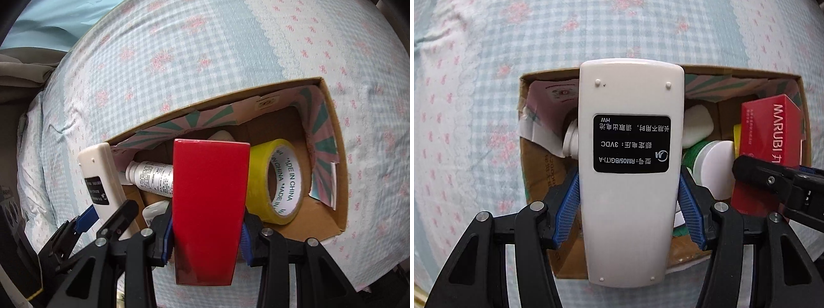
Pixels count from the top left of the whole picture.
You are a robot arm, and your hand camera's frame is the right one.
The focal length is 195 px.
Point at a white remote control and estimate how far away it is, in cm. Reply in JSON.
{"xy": [631, 169], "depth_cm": 9.6}
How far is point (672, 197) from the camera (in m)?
0.098
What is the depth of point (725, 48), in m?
0.251
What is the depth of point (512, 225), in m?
0.066
